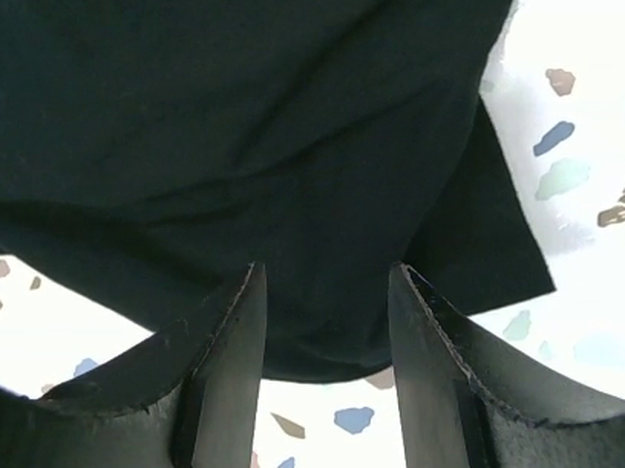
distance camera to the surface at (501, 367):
3.4 in
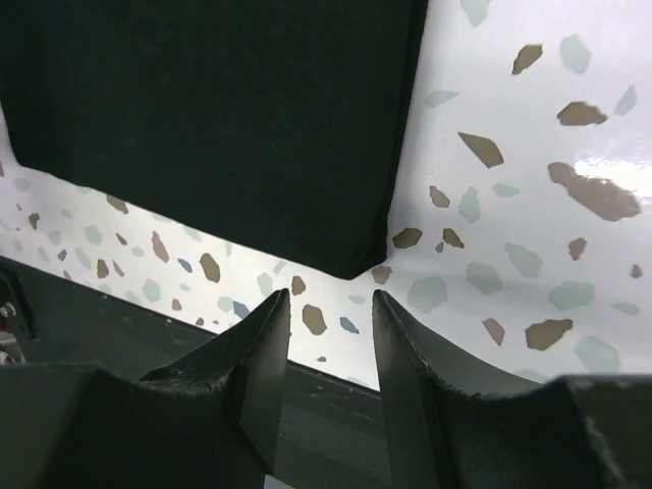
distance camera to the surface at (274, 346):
4.2 in
